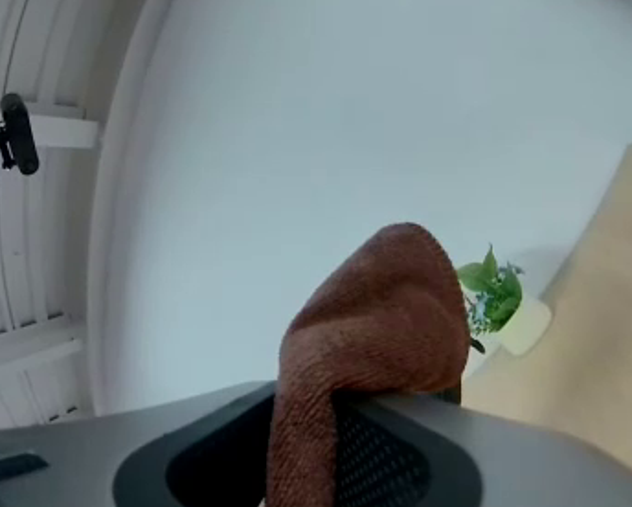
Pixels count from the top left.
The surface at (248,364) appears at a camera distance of 45 inches.
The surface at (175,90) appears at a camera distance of 40 inches.
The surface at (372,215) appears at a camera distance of 31 inches.
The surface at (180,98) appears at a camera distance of 40 inches.
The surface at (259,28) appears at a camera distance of 32 inches.
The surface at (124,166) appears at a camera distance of 51 inches.
